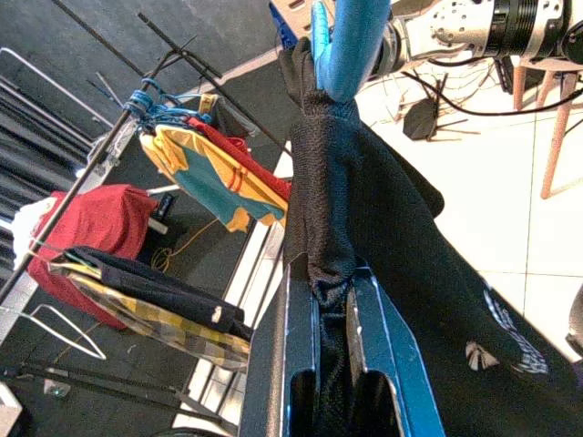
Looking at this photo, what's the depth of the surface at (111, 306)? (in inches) Estimated at 37.7 inches.
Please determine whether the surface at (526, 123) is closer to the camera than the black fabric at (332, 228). no
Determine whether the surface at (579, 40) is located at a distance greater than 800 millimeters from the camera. no
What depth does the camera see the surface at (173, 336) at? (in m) It's roughly 1.042 meters from the lens.
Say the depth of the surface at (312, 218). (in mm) Around 86 millimeters.
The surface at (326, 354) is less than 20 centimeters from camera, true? yes
